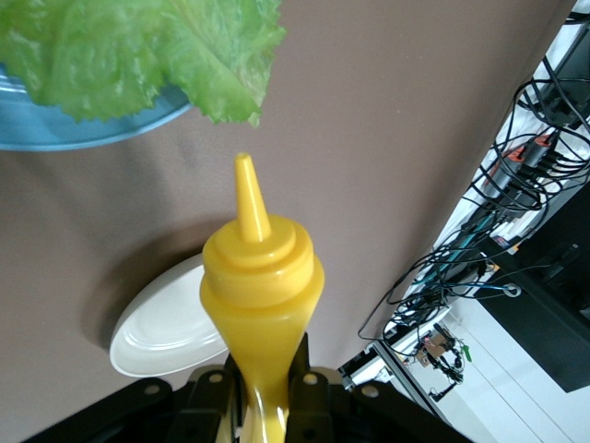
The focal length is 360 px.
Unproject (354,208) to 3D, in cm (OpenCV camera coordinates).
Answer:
(7.1, -1.8, 44.4)

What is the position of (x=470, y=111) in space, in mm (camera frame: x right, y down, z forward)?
(215, -139, 440)

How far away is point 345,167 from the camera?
14.53 inches

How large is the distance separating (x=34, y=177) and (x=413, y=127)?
34.4cm

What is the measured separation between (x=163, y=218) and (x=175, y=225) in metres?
0.015

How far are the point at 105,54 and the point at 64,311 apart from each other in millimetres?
231

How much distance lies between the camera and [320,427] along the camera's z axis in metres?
0.088

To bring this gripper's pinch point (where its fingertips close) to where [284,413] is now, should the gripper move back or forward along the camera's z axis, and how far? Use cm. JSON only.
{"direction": "back", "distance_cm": 3.2}

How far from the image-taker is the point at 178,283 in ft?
1.071

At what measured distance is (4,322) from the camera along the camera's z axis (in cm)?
25.4

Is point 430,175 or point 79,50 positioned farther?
point 430,175

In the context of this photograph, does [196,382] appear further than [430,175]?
No

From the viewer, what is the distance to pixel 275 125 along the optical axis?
10.78 inches

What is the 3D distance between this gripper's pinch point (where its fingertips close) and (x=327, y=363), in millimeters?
921

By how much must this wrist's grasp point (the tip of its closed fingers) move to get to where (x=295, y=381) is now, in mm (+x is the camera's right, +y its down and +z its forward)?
(10, -8, -47)

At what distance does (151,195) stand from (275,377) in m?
0.177

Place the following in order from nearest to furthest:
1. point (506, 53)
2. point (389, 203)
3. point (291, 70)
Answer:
1. point (291, 70)
2. point (506, 53)
3. point (389, 203)

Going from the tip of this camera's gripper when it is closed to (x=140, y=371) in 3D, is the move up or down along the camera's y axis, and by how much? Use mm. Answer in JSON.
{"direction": "down", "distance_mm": 93}

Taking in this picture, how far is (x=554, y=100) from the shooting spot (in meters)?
0.533

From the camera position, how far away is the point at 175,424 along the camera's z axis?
90 millimetres

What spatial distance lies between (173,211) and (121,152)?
68mm

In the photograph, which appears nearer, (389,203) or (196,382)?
(196,382)

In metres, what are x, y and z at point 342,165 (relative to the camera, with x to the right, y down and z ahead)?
(0.046, -0.058, 0.364)

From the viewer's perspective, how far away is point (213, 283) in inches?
4.56

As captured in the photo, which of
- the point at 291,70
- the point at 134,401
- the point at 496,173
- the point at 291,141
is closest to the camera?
the point at 134,401

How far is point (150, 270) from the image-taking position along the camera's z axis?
0.998 feet

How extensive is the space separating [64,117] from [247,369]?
145 millimetres
